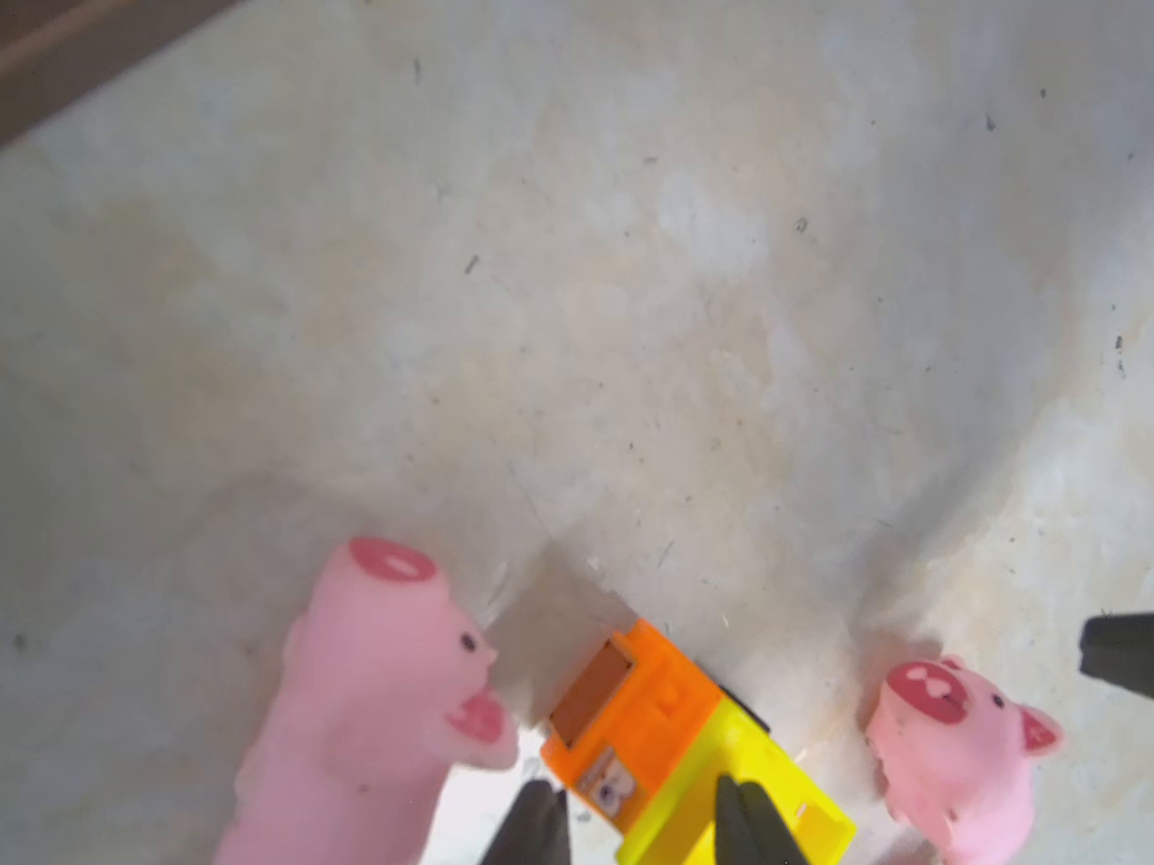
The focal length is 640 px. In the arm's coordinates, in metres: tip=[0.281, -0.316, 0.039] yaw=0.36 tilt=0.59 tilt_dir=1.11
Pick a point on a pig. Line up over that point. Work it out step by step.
Pig: pixel (956, 741)
Going straight down, the gripper lands at: (615, 785)
Offset right in the picture: about 0.074 m
Offset up in the picture: about -0.013 m (measured parallel to the ground, though from here the point appears above the landing spot)
Picture right, in the arm's axes = (cos(yaw), sin(yaw)) = (cos(0.36), sin(0.36)) = (0.936, 0.352)
Picture up, in the arm's axes = (-sin(yaw), cos(yaw)) = (-0.352, 0.936)
Move = offset right * picture right + offset up * picture up = 0.074 * (0.936, 0.352) + (-0.013) * (-0.352, 0.936) = (0.074, 0.014) m
New position = tip + move = (0.281, -0.316) + (0.074, 0.014) = (0.355, -0.302) m
Length of the move = sqrt(0.074^2 + 0.014^2) = 0.075 m
Lined up before moving (within 0.02 m)? 0.075 >= 0.02, so no
